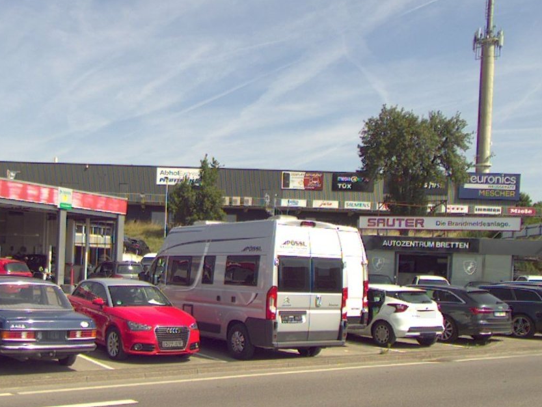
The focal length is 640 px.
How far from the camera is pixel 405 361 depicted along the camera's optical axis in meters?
12.3

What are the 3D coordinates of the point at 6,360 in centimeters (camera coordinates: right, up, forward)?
(-435, -247, 986)

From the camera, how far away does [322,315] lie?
509 inches

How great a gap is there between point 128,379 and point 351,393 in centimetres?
305

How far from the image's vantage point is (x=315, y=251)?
12889 millimetres

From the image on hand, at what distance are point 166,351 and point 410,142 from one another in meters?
51.5

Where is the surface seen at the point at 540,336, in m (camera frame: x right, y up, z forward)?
(6.98, -3.44, 18.43)

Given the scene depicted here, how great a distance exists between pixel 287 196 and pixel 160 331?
6867 cm

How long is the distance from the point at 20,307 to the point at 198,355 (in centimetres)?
366

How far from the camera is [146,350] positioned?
1197cm

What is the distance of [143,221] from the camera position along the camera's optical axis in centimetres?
7402

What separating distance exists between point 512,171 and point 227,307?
78245 mm

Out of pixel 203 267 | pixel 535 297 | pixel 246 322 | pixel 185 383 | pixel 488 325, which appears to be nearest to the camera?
pixel 185 383

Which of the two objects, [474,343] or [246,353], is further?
[474,343]

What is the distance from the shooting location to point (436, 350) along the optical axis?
572 inches

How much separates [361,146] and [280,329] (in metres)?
53.8

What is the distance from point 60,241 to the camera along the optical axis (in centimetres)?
3134

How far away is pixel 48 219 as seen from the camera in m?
38.1

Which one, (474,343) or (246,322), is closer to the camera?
(246,322)

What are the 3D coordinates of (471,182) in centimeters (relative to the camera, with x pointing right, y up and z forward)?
(2362, 219, 8456)

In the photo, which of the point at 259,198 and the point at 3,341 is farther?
the point at 259,198

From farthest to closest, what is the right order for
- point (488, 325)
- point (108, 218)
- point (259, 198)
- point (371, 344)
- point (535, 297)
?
point (259, 198) > point (108, 218) > point (535, 297) > point (488, 325) > point (371, 344)

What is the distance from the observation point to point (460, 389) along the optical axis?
9487mm
